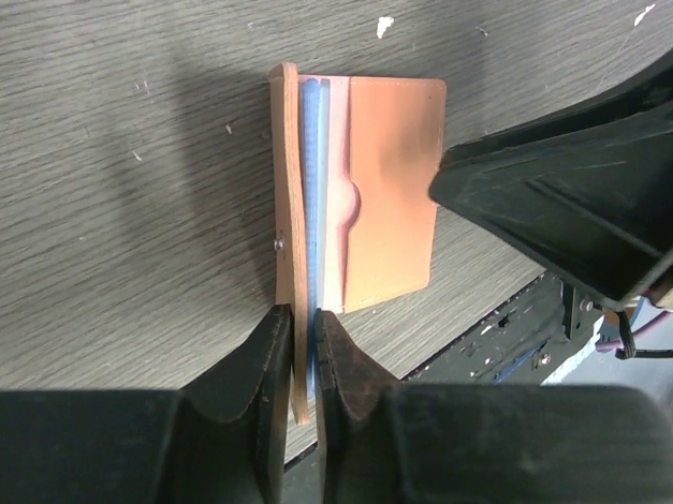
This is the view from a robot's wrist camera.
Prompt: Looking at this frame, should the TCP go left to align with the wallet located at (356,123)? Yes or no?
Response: no

